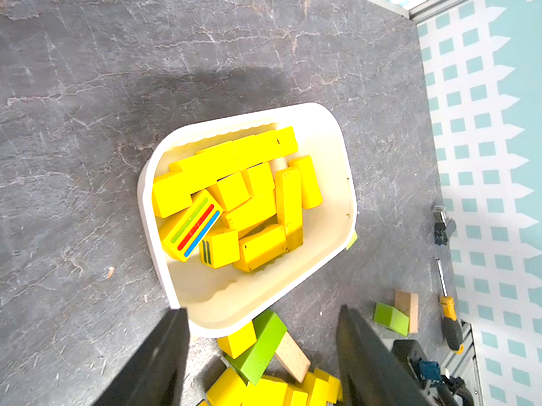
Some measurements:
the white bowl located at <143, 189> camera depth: 8 inches
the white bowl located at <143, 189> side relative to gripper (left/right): left
